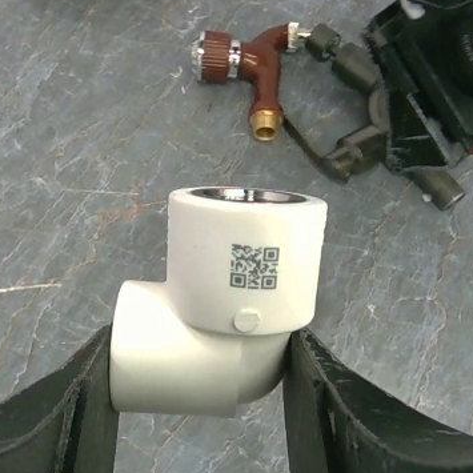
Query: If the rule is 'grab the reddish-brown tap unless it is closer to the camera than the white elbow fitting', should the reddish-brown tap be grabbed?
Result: Yes.
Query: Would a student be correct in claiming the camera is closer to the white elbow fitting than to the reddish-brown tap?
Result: Yes.
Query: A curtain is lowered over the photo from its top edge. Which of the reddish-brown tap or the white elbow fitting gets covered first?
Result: The reddish-brown tap.
